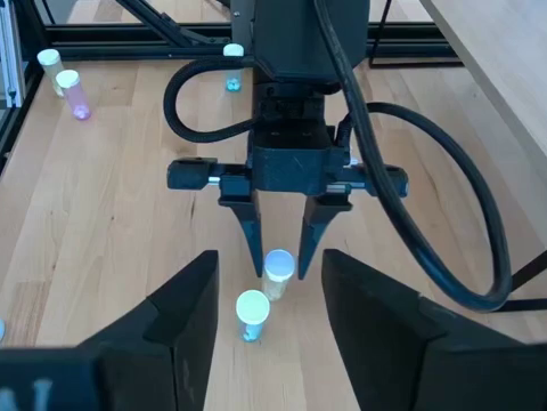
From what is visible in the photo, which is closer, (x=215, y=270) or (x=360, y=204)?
(x=215, y=270)

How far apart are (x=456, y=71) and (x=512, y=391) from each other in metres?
0.657

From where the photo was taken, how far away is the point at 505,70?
0.353 metres

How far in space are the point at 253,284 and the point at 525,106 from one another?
287 millimetres

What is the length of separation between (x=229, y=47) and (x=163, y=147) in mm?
165

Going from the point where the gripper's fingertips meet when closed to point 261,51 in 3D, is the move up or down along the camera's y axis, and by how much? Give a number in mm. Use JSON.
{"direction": "up", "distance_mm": 99}

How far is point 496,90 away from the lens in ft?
1.102

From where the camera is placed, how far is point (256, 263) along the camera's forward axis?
31.2 centimetres

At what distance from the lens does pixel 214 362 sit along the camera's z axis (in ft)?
1.057

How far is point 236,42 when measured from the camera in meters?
0.564

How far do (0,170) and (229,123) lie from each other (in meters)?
0.297

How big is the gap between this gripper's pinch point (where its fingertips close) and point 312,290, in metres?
0.270

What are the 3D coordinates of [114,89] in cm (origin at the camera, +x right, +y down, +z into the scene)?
(-23.5, -17.1, 52.0)

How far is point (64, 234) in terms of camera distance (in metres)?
0.380

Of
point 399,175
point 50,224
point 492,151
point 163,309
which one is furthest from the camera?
point 492,151

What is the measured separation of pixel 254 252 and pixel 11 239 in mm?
273

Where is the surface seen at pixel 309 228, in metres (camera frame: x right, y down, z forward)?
(0.028, 0.018, 0.297)

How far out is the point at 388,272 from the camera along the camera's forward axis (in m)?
0.389

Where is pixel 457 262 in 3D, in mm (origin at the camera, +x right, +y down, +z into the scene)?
(193, 59, 403)

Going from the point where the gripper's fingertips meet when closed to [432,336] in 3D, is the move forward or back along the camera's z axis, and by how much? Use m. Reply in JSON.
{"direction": "back", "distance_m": 0.048}

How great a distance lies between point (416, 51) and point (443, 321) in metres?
0.640

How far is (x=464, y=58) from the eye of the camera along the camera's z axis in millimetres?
375

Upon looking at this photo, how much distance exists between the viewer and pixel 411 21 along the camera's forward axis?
0.638m

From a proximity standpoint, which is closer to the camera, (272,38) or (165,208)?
(272,38)

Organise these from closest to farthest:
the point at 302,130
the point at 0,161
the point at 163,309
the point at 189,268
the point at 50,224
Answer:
the point at 163,309, the point at 189,268, the point at 302,130, the point at 50,224, the point at 0,161

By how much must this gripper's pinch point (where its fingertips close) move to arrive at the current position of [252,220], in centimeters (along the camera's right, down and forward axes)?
(-1.9, -0.5, 18.3)

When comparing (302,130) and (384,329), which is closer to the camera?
(384,329)
